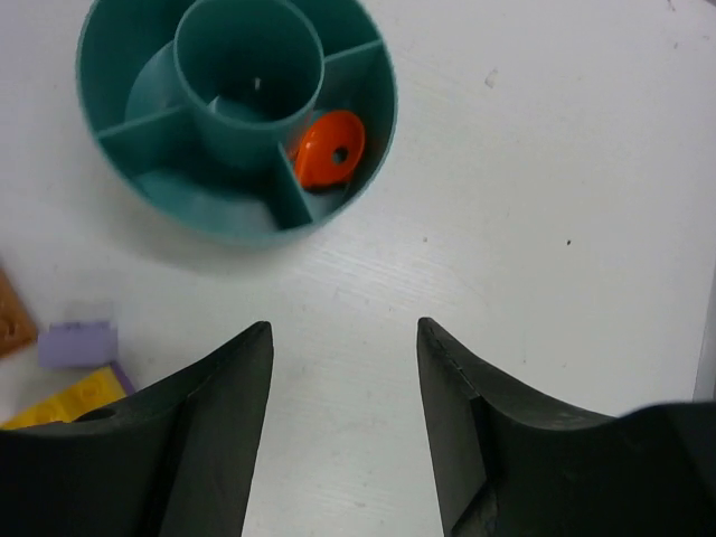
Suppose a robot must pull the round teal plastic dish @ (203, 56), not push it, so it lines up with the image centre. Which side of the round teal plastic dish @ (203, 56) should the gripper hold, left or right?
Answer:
right
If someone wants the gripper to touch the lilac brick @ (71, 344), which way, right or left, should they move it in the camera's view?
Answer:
left
